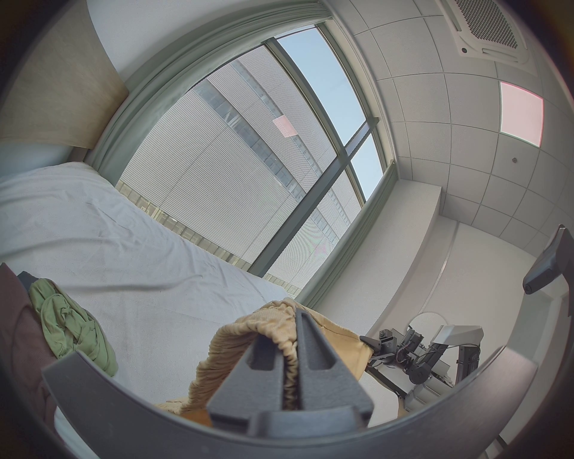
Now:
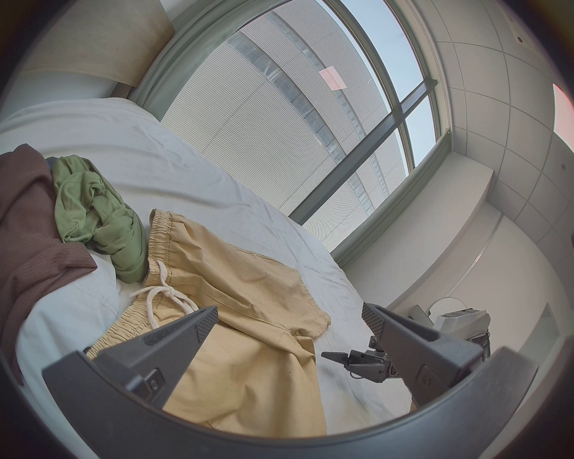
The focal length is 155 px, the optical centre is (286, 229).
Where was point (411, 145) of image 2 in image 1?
[359, 182]
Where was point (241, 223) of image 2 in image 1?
[191, 300]
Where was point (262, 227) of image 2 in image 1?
[214, 298]
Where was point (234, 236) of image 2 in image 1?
[183, 319]
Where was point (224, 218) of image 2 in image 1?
[174, 299]
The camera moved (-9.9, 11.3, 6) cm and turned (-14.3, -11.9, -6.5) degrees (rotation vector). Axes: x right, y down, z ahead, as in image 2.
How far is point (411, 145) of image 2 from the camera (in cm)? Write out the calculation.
In image 1: (359, 182)
Lens distortion: too large to triangulate
Depth by eye ≈ 146.5 cm
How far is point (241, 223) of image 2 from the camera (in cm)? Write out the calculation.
In image 1: (191, 300)
Lens distortion: too large to triangulate
Depth by eye ≈ 53.0 cm
